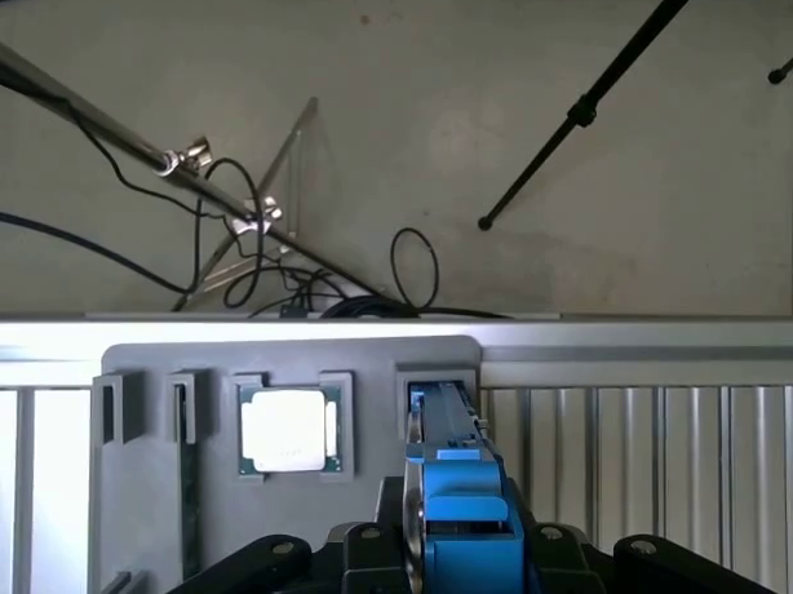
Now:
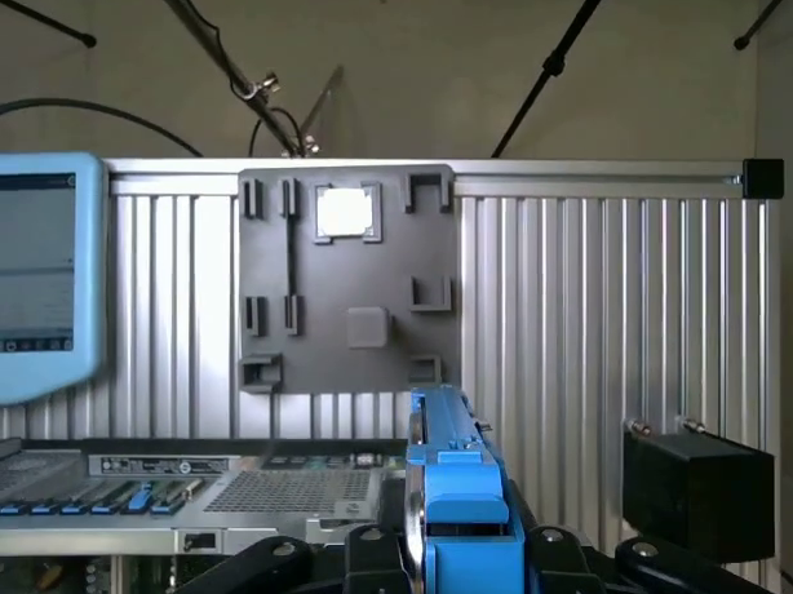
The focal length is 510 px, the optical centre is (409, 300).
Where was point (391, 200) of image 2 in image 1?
[374, 401]
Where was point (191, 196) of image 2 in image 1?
[21, 390]
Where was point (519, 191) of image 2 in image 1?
[591, 378]
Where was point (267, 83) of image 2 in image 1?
[194, 152]
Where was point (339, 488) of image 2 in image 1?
out of view
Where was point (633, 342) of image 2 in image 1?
out of view
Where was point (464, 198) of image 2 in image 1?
[497, 390]
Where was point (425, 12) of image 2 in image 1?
[415, 36]
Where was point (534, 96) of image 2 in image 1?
[553, 147]
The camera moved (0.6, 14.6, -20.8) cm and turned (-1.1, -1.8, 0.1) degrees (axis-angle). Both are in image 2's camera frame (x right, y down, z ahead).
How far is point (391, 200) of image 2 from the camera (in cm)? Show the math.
In image 1: (374, 401)
Lens distortion: small
Corrected for the turn = (374, 401) rotated by (1.1, 1.8, -0.1) degrees = (390, 391)
Disparity in y = 391 − 200 = 191 px
Pixels from centre = 391 − 300 = 91 px
Depth = (focal length × move down − pixels from centre × move ahead) ÷ disparity = (510 × 14.6 − 91 × (-20.8)) ÷ 191 = (7446 − (-1892.8)) ÷ 191 = 9338.8 ÷ 191 = 48.9 cm
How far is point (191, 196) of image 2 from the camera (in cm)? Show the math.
In image 1: (21, 390)
Lens distortion: small
Corrected for the turn = (21, 390) rotated by (1.1, 1.8, -0.1) degrees = (47, 379)
Disparity in y = 379 − 196 = 183 px
Pixels from centre = 379 − 300 = 79 px
Depth = (focal length × move down − pixels from centre × move ahead) ÷ disparity = (510 × 14.6 − 79 × (-20.8)) ÷ 183 = (7446 − (-1643.2)) ÷ 183 = 9089.2 ÷ 183 = 49.7 cm
